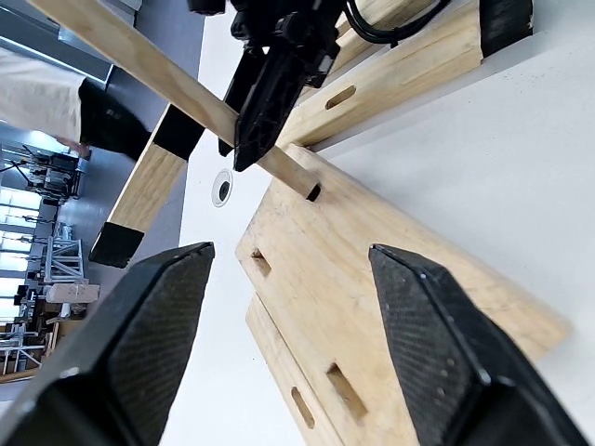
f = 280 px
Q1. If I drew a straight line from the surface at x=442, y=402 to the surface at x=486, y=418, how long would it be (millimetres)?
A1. The distance from the surface at x=442, y=402 to the surface at x=486, y=418 is 13 mm.

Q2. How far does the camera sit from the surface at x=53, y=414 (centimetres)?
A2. From the lens, the surface at x=53, y=414 is about 6.3 cm away.

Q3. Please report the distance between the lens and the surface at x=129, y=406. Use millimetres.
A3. The distance from the camera to the surface at x=129, y=406 is 83 mm.

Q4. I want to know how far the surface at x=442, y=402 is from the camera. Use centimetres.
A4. Seen from the camera, the surface at x=442, y=402 lies at a depth of 9.2 cm.

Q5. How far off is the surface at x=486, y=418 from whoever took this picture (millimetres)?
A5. In this image, the depth of the surface at x=486, y=418 is roughly 83 mm.

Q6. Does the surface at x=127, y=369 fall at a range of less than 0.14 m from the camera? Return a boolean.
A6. true

